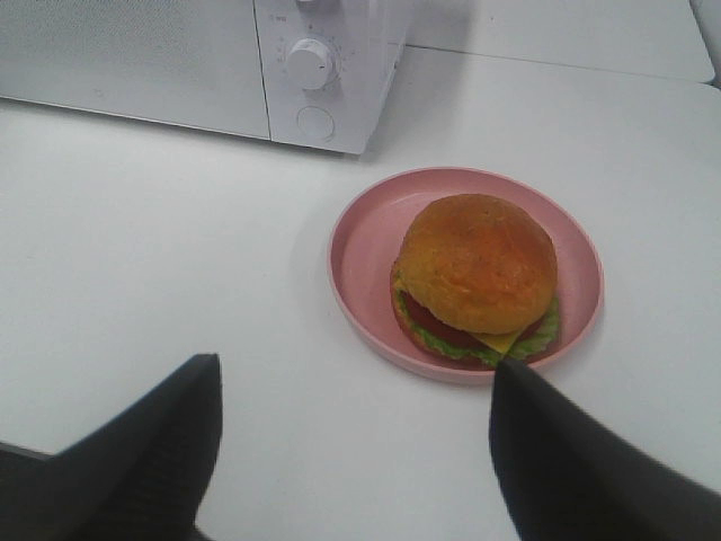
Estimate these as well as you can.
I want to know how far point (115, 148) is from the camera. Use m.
Approx. 0.547 m

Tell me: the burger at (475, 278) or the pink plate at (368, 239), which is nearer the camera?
The burger

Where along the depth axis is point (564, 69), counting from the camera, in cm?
Approx. 64.6 cm

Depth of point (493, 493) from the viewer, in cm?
Approx. 33.1 cm

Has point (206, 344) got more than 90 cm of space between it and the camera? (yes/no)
No

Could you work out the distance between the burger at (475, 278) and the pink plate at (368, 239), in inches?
Approx. 5.6 in

